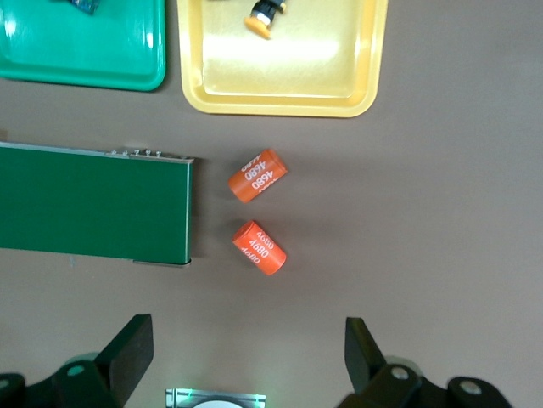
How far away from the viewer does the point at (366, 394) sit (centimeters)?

9.2cm

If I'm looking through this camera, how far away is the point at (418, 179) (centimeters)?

50.9cm

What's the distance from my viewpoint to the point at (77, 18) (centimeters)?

44.1cm

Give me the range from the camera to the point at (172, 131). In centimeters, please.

48.9cm

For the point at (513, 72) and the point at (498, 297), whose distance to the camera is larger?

the point at (498, 297)

